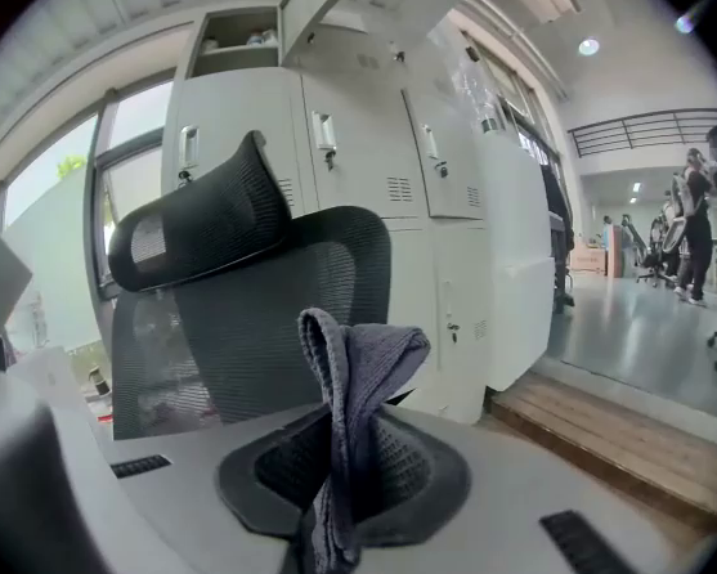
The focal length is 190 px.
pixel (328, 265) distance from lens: 20.6 centimeters
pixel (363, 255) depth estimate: 20.1 centimeters
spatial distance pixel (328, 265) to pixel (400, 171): 41.5 centimeters
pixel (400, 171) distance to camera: 47.8 centimeters
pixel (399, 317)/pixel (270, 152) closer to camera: Pixel (270, 152)
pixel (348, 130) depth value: 41.9 centimeters
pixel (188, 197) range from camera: 22.3 centimeters
